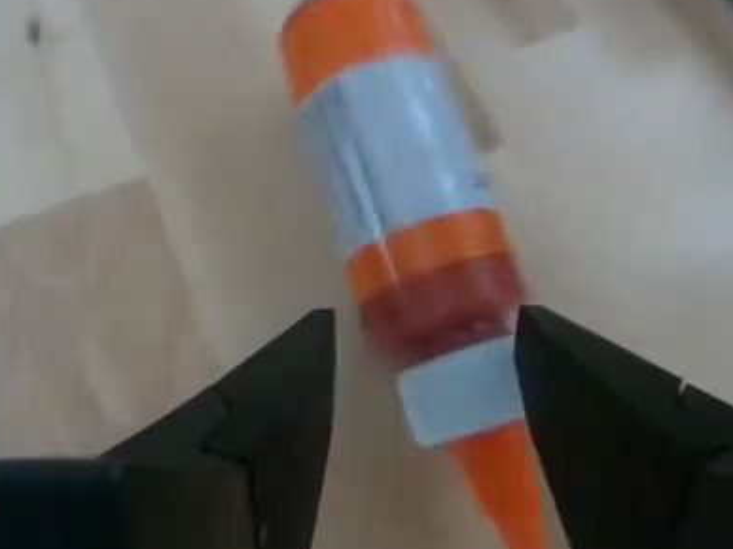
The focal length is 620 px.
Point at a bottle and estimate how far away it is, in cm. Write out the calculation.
Pixel: (425, 248)
Endpoints: (355, 300), (510, 250)
Apparent size = √((510 − 355)² + (300 − 250)²) = 163 px
Physical size ≈ 3.1 cm
Depth = focal length × physical size ÷ apparent size = 620 × 3.1 ÷ 163 = 11.8 cm
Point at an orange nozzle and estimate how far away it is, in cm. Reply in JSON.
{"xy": [493, 455], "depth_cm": 10.9}
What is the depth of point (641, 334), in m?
0.152
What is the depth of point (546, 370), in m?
0.090
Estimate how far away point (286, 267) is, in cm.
14.5
